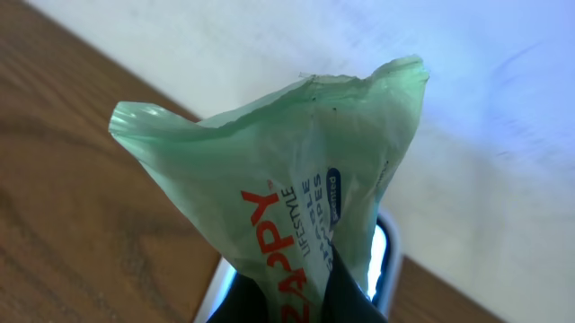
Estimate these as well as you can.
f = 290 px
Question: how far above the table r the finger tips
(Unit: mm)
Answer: 115 millimeters.

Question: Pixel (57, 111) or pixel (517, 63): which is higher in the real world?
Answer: Pixel (517, 63).

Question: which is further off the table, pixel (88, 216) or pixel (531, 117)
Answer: Pixel (531, 117).

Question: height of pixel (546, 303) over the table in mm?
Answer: 56 millimeters.

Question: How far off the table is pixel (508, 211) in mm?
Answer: 102 millimeters.

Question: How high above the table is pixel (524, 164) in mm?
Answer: 132 millimeters.

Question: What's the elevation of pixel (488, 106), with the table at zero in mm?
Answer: 145 millimeters.

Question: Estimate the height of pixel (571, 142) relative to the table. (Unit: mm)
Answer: 153 millimeters.

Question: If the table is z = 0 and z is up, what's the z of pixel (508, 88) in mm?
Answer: 156 millimeters.

